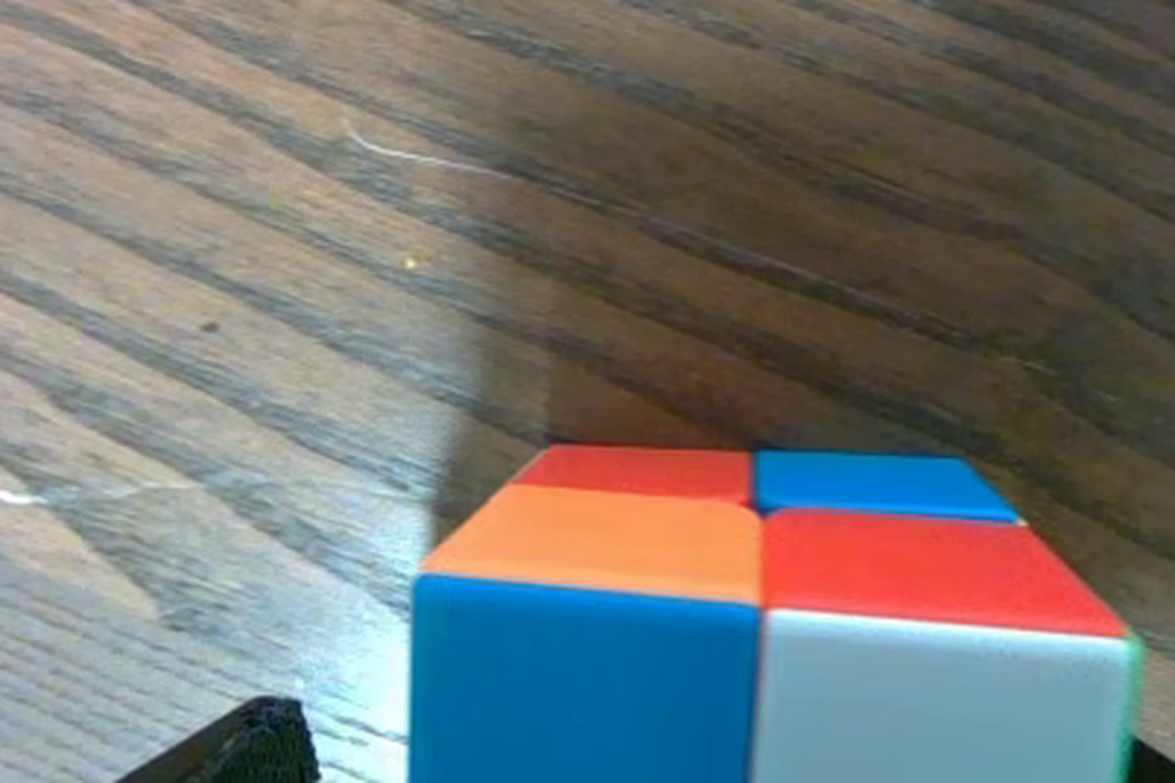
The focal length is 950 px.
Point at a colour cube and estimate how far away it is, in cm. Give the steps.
Pixel: (776, 676)
Edges: (413, 693), (1135, 693)
Apparent span = 1135 - 413 = 722 px
Real span ≈ 5.0 cm
Distance from the camera = focal length · real span / apparent span = 950 · 5.0 / 722 = 6.6 cm
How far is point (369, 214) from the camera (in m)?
0.115
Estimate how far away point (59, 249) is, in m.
0.120
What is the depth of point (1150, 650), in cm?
11.2
